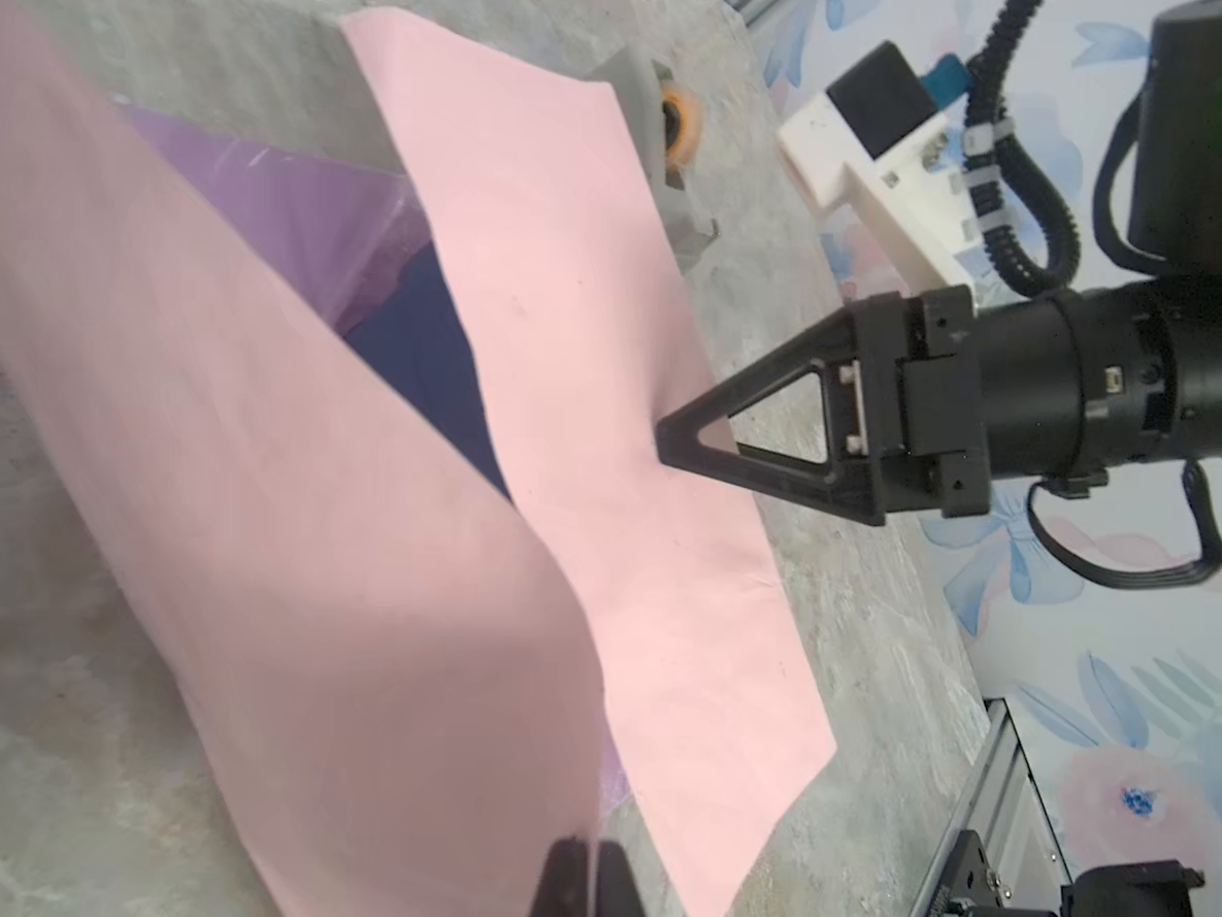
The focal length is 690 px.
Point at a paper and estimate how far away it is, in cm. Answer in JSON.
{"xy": [510, 138], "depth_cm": 23.5}
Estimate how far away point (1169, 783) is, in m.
0.63
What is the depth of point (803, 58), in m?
0.74
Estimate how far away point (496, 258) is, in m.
0.21
